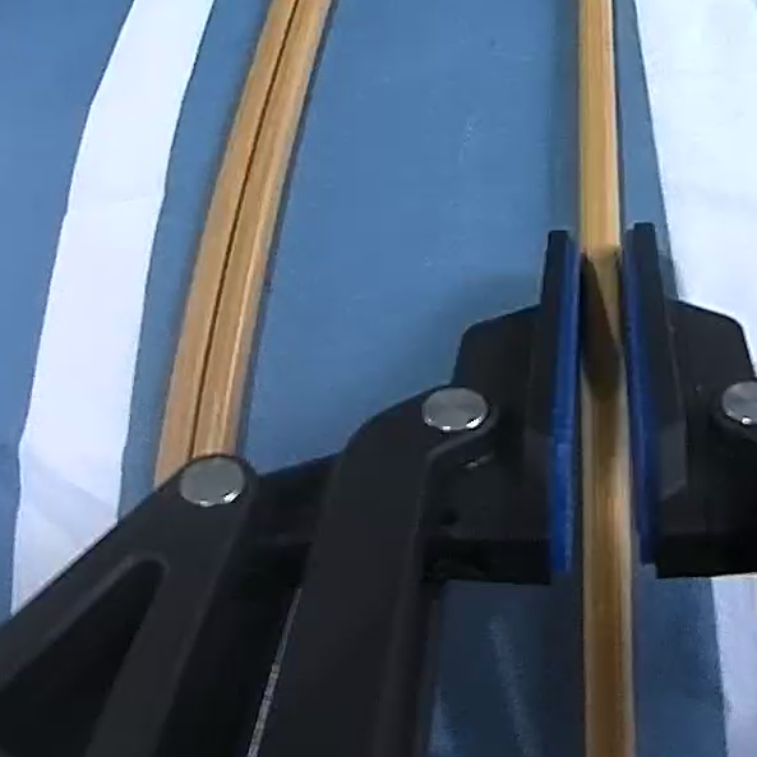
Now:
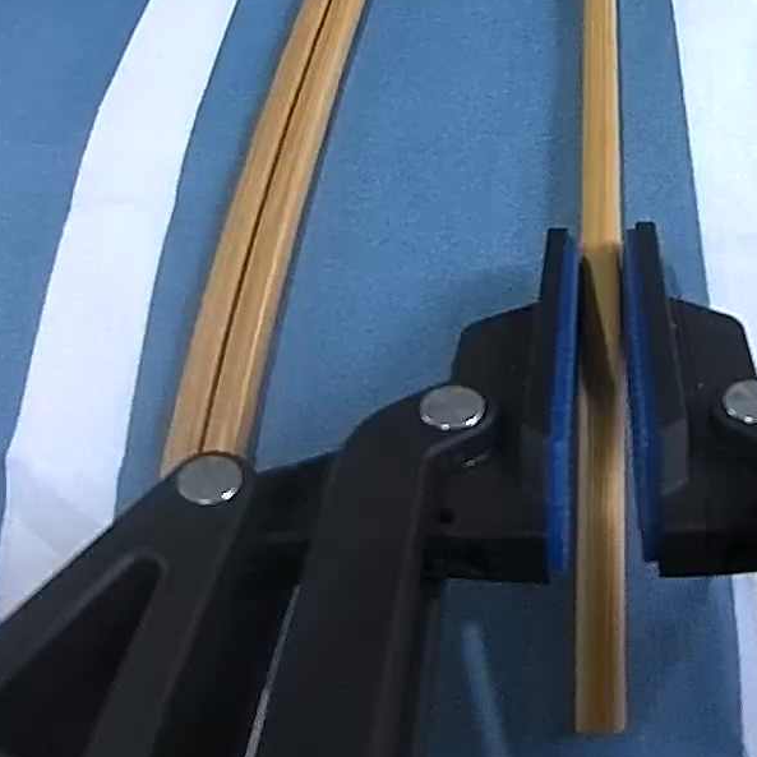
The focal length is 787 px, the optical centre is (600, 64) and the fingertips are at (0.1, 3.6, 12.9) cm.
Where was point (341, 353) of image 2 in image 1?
[330, 340]
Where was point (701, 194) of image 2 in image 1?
[662, 151]
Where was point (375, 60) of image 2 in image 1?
[349, 46]
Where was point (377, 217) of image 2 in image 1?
[357, 202]
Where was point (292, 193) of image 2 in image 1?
[270, 181]
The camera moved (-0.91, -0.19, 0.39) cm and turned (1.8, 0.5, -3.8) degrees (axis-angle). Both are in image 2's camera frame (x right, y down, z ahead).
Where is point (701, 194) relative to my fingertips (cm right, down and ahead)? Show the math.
Match in image 1: (662, 151)
Lens distortion: small
Without the rotation = (662, 151) rotated by (-1.8, -0.5, 3.8) degrees = (649, 180)
Disparity in x = 649 - 701 = -52 px
Pixels from centre = 649 - 600 = 49 px
Depth = (focal length × move right - pixels from centre × move ahead) / disparity = (787 × (-0.91) - 49 × 0.39) / (-52) = (-716.17 - 19.11) / (-52) = -735.28 / (-52) = 14.1 cm
Right of the camera = (x - centre x) × depth / focal length = (701 - 600) × 14.1 / 787 = 1.8 cm
Down from the camera = (y - centre y) × depth / focal length = (194 - 64) × 14.1 / 787 = 2.3 cm
From the fingertips = (right, down, depth) - fingertips = (1.8, 2.3, 14.1) - (0.1, 3.6, 12.9) = (1.7, -1.3, 1.2) cm
Between the fingers? maybe
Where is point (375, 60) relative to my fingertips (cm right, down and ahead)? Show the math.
Match in image 1: (349, 46)
Lens distortion: too large to triangulate
Depth by eye ≈ 16.3 cm
Right of the camera = (x - centre x) × depth / focal length = (375 - 600) × 16.3 / 787 = -4.7 cm
Down from the camera = (y - centre y) × depth / focal length = (60 - 64) × 16.3 / 787 = -0.1 cm
From the fingertips = (right, down, depth) - fingertips = (-4.7, -0.1, 16.3) - (0.1, 3.6, 12.9) = (-4.8, -3.7, 3.4) cm
Between the fingers? no
